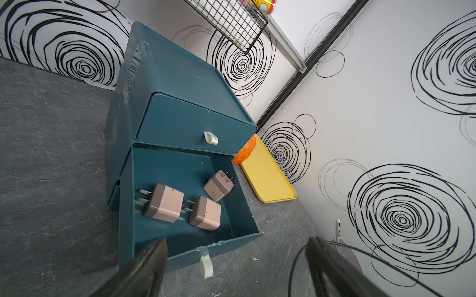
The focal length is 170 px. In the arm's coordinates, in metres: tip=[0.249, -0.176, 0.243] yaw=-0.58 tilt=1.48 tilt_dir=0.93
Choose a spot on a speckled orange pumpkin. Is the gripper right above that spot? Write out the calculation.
Speckled orange pumpkin: pixel (245, 155)
Where the gripper would land: below the picture
Error right in the picture ~ 0.144 m
Error up in the picture ~ 0.377 m
Picture right, in the arm's axes = (cos(yaw), sin(yaw)) = (cos(-0.58), sin(-0.58)) = (0.836, -0.548)
Picture up, in the arm's axes = (-sin(yaw), cos(yaw)) = (0.548, 0.836)
Move = error right * picture right + error up * picture up = 0.144 * (0.836, -0.548) + 0.377 * (0.548, 0.836) = (0.327, 0.236) m
New position = tip + move = (0.249, -0.176) + (0.327, 0.236) = (0.576, 0.060) m
Distance to move = sqrt(0.327**2 + 0.236**2) = 0.403 m
Lined up (within 0.02 m)? 0.403 >= 0.02, so no
